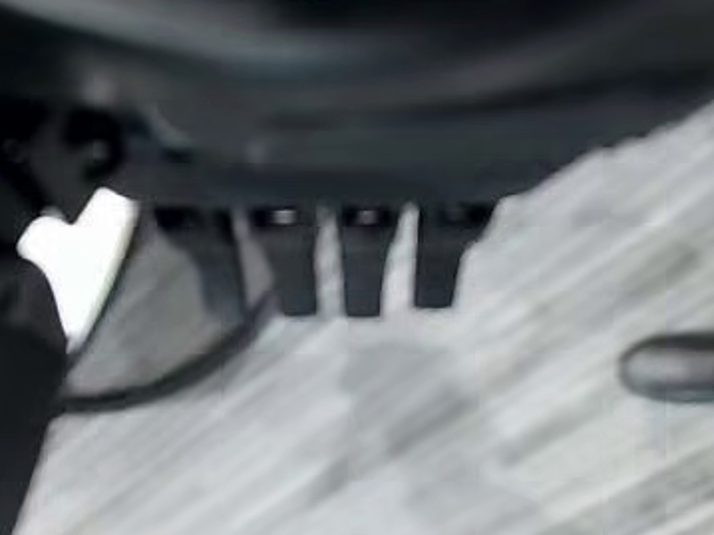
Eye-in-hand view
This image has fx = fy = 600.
| camera depth of the point at (301,434) | 672mm |
| depth of the point at (601,534) | 592mm |
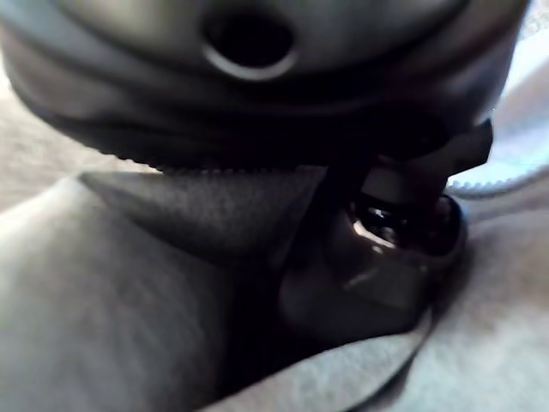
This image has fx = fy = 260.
| camera depth of the point at (45,198) | 71mm |
| depth of the point at (462,249) | 72mm |
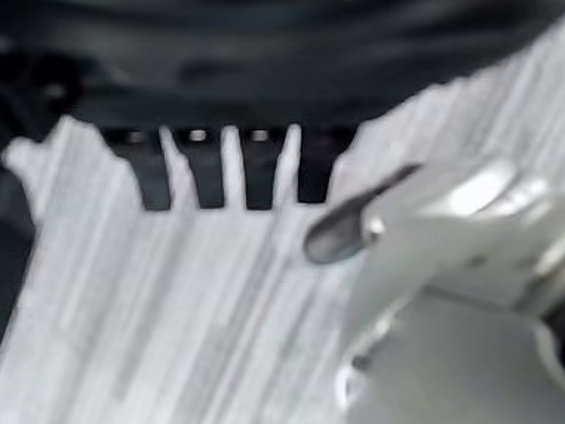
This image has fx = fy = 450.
| camera depth of the point at (555,276) | 212mm |
| depth of the point at (120,230) | 593mm |
